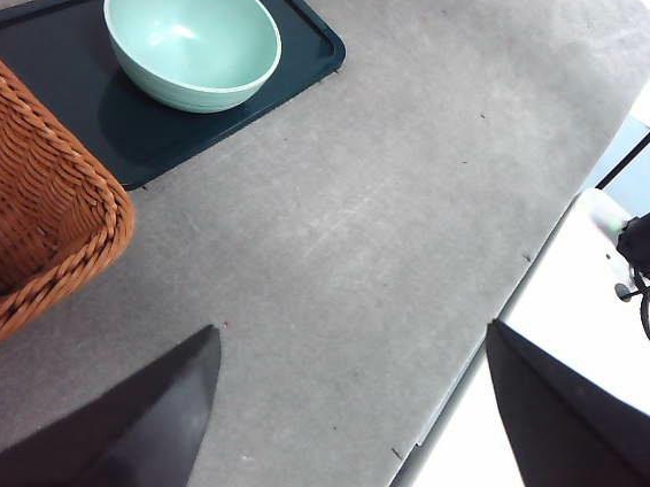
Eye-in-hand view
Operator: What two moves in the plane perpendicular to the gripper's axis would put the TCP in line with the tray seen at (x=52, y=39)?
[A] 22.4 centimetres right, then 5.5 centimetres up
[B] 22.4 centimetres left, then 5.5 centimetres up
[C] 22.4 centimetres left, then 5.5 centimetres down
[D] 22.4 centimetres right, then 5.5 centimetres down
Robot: B
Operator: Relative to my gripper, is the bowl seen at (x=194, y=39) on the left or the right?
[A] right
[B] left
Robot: B
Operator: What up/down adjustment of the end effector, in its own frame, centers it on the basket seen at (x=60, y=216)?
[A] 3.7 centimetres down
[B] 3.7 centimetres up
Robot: A
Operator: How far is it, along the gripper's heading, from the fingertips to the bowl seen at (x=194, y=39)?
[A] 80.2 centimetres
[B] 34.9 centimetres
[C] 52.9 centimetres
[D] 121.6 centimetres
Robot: B
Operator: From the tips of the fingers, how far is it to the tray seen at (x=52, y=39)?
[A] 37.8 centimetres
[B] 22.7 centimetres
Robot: A
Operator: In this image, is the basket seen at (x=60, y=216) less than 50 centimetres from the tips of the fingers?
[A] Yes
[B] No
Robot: A
